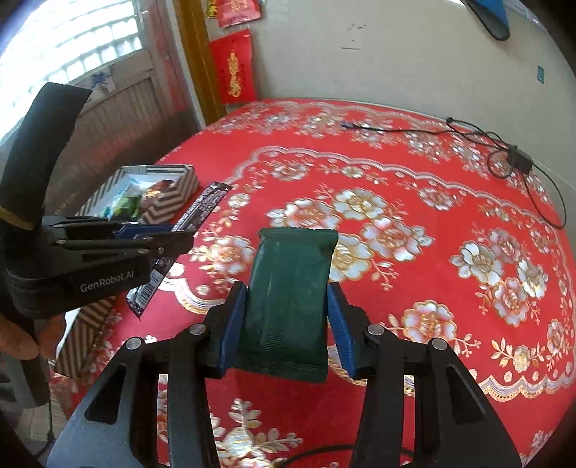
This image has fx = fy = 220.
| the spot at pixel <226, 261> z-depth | 21.0 centimeters. |
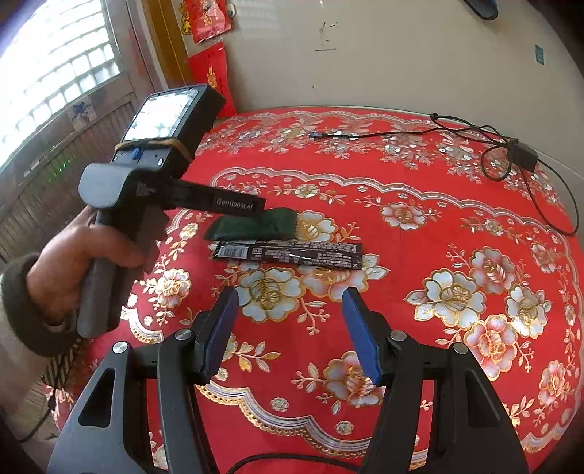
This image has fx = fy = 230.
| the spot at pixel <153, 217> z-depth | 12.5 centimeters. |
